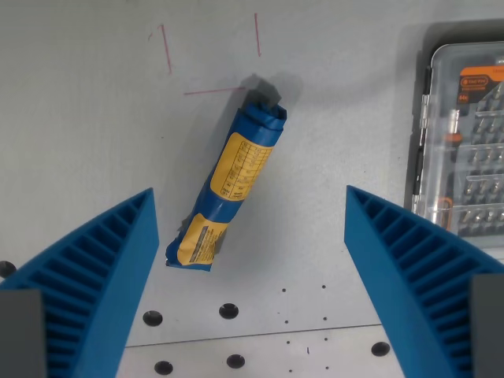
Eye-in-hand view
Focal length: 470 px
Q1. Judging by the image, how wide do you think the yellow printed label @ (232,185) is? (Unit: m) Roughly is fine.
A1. About 0.03 meters, judging by the image.

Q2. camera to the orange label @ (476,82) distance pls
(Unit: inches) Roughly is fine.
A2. Close to 13 inches.

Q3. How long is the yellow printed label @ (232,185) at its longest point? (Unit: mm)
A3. 47 millimeters or so.

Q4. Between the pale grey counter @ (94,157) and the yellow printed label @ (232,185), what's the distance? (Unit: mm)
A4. ~113 millimeters

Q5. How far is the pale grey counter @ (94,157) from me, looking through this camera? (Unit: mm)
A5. The depth is 372 millimeters.

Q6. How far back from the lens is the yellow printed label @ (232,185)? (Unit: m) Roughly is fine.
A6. That's 0.35 meters.

